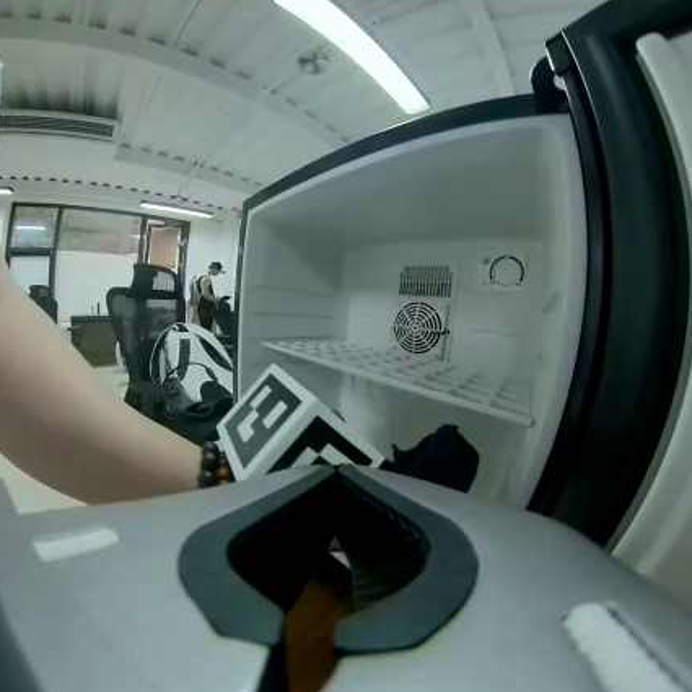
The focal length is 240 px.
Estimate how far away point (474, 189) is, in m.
0.191
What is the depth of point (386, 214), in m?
0.286
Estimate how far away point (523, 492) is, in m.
0.117
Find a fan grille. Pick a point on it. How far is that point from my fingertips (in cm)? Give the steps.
Where the fingertips would meet: at (323, 461), depth ~ 10.7 cm
Fan grille: at (419, 328), depth ~ 37.1 cm
Forward = object depth - fingertip depth = 37.1 - 10.7 = 26.4 cm
Right of the fingertips ~ 13.3 cm
Down from the fingertips ~ -8.1 cm
Distance = sqrt(forward**2 + right**2 + down**2) = sqrt(26.4**2 + 13.3**2 + (-8.1)**2) = 30.7 cm
